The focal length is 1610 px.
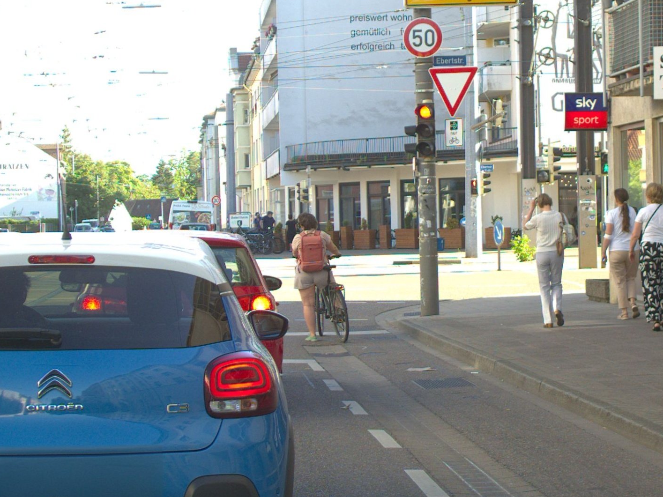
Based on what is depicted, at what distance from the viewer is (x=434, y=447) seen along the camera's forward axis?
1126 centimetres

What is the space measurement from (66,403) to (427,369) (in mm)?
11849

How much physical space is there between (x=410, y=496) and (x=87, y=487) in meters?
4.01

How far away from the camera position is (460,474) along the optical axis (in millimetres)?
10055

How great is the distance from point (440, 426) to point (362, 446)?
4.91 ft

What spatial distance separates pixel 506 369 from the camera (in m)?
15.8

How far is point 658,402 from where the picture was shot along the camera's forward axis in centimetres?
1230

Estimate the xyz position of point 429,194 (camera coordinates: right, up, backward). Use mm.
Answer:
(4325, 2378, -70777)

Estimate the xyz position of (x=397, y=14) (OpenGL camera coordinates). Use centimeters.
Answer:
(305, 1082, -7473)

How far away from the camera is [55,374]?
5.49 m

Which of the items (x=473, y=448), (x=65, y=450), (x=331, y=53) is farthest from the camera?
(x=331, y=53)

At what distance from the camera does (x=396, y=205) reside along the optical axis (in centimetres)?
7227

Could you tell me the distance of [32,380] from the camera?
17.9 feet

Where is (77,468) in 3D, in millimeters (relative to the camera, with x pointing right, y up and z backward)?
(-858, -737, -5400)

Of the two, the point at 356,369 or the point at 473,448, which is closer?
the point at 473,448

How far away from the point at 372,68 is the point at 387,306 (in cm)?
4755

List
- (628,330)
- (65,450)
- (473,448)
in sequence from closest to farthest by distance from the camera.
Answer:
(65,450), (473,448), (628,330)

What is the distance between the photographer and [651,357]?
51.5ft

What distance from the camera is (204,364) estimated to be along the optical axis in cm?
565

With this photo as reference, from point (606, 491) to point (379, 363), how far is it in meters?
9.14

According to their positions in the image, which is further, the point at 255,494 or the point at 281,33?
the point at 281,33

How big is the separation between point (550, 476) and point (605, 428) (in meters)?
2.16

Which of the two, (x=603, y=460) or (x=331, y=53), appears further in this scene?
(x=331, y=53)
